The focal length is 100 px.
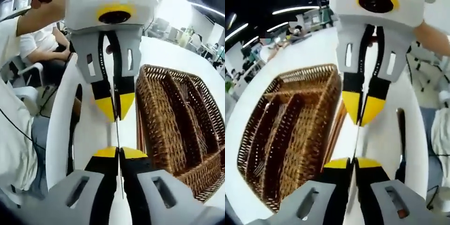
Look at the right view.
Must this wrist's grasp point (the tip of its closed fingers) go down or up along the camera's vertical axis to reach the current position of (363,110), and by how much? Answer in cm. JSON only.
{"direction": "up", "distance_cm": 5.7}

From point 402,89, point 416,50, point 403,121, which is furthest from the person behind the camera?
point 416,50

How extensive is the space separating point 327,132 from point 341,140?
32mm

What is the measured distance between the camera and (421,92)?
0.969 metres

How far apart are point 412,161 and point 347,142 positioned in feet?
0.407

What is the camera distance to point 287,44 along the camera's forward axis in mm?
1003

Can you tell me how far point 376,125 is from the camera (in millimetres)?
174

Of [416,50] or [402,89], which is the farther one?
[416,50]

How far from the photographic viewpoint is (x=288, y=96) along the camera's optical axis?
0.747 ft

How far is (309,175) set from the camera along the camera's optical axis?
0.420 feet

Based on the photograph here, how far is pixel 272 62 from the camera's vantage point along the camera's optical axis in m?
0.712

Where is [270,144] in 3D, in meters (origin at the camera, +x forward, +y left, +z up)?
(0.151, 0.129, -0.058)

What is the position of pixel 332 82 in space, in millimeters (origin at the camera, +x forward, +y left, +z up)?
(206, 11, 65)

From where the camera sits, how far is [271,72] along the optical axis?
51.7cm

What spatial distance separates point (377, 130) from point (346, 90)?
10.4 cm

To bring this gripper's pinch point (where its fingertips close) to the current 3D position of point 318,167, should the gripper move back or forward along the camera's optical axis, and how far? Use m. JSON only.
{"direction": "forward", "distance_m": 0.030}

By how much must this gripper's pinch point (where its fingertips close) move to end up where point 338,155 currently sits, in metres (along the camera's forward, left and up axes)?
(0.038, 0.008, -0.020)

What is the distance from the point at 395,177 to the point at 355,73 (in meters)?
0.164

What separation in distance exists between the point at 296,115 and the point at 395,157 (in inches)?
8.71

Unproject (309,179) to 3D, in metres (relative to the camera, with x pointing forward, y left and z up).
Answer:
(0.126, 0.047, -0.103)

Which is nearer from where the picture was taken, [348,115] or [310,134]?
[310,134]

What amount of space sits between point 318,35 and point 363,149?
121.4cm

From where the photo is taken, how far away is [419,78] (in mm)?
1101

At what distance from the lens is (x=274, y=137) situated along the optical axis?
0.162m

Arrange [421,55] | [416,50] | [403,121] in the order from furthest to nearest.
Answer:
[416,50] > [421,55] > [403,121]

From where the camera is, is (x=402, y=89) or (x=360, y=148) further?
(x=402, y=89)

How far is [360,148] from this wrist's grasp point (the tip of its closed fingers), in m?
0.047
